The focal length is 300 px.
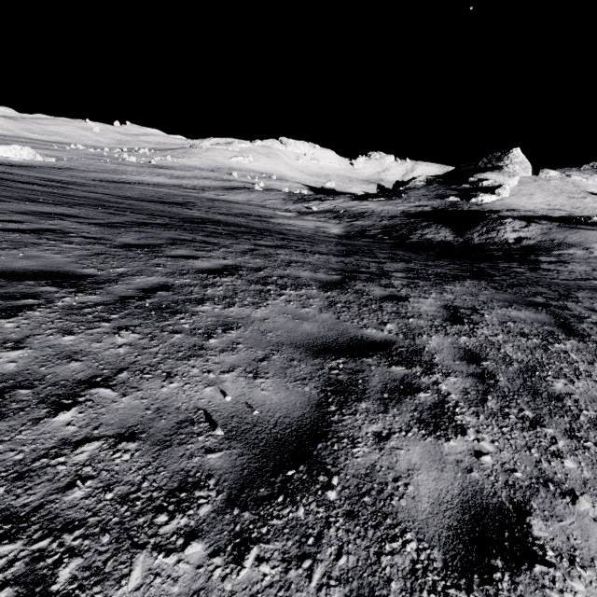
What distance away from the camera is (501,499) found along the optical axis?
5.89 ft

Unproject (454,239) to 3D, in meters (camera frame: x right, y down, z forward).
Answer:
(13.13, -4.98, 25.08)

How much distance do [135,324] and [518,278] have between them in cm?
1185

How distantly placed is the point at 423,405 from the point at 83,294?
3881mm

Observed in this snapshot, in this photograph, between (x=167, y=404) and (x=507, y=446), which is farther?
(x=507, y=446)

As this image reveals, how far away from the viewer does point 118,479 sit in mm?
1549

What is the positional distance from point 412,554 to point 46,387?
2.45 m

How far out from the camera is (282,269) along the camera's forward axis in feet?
20.6

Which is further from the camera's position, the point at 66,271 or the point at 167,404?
the point at 66,271

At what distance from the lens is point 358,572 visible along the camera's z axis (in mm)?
1333

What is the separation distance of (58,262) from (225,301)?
2.69 m

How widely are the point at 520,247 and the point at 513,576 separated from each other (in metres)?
26.0

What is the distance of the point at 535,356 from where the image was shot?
3.88 meters

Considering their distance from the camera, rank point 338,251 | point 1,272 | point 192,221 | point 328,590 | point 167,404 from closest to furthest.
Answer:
1. point 328,590
2. point 167,404
3. point 1,272
4. point 338,251
5. point 192,221

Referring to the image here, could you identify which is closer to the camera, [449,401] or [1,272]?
[449,401]

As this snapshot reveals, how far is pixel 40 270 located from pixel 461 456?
5.26m

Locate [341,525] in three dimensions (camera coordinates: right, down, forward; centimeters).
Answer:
(22, 115, 151)

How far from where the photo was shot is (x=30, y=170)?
40.0 m

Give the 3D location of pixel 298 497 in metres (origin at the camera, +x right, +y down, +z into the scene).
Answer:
(0.00, 1.08, 1.61)

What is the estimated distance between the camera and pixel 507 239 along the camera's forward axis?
956 inches

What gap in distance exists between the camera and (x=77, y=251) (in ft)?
16.9

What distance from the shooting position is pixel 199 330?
3.16 metres

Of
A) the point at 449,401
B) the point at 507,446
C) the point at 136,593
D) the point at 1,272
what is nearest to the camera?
the point at 136,593
